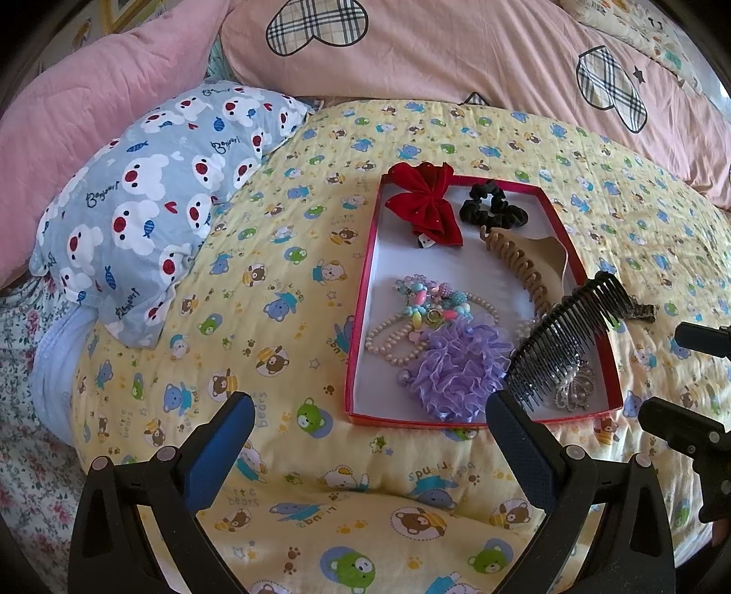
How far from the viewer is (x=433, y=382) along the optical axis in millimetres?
202

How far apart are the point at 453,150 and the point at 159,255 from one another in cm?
49.0

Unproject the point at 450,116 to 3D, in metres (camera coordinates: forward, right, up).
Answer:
(0.449, 0.160, 0.382)

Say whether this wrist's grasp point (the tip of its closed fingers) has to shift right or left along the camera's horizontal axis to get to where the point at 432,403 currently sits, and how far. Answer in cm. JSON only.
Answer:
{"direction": "right", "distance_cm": 4.6}

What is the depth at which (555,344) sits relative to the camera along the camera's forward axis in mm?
183

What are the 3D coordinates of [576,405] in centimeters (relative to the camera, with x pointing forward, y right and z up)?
(19.7, 18.8, -8.7)

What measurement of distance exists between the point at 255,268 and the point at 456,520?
33.7 centimetres

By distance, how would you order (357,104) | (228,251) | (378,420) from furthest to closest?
(357,104) > (228,251) > (378,420)

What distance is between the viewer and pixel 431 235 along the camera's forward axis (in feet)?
0.972

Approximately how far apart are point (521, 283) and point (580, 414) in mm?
153

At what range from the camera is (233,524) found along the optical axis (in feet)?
0.462

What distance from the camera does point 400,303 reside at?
0.281 m

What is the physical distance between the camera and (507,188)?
354mm

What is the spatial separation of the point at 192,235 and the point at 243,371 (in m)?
0.253

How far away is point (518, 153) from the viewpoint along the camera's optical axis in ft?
1.313

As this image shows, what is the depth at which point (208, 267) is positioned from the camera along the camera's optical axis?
349 millimetres

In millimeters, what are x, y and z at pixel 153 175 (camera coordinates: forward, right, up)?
(285, -311, 194)

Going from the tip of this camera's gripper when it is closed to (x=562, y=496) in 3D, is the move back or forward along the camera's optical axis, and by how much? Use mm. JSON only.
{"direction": "back", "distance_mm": 81}

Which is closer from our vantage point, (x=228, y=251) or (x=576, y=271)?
(x=576, y=271)

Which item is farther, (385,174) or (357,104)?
(357,104)

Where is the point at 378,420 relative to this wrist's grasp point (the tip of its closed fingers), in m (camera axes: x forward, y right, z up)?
(0.070, 0.007, -0.047)

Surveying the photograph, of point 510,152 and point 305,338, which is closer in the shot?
point 305,338

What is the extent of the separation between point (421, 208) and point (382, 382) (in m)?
0.196

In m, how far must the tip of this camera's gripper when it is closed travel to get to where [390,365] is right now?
0.116

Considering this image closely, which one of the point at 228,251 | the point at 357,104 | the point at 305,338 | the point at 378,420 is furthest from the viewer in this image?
the point at 357,104

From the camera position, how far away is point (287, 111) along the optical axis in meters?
0.493

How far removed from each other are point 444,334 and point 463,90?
557mm
